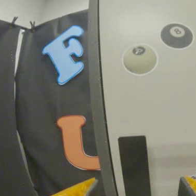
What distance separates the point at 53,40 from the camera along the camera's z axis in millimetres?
1009

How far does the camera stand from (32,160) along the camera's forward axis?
36.03 inches

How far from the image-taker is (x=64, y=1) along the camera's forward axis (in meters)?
1.648

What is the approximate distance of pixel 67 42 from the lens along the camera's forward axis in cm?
97.8

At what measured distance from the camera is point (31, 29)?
1098 millimetres

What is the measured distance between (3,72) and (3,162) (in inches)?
23.26

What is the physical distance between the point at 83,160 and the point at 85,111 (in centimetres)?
29.3

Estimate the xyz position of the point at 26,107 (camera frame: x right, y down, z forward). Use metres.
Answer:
(-0.444, 0.057, 0.958)

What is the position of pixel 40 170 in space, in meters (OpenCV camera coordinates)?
(-0.378, 0.484, 0.894)

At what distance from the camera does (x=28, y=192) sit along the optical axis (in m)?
0.785

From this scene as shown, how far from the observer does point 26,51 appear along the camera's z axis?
1044 millimetres

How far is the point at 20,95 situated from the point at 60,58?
0.354 meters

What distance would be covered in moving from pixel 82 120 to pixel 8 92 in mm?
500

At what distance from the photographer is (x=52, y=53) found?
0.992 meters

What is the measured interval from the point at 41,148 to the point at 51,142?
0.268 feet

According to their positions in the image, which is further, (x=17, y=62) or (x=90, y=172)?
(x=17, y=62)

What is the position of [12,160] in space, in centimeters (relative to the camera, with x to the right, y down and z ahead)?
(-51.4, 37.9, 80.1)

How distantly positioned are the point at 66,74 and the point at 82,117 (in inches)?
11.65

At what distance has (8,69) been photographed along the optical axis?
3.063 ft
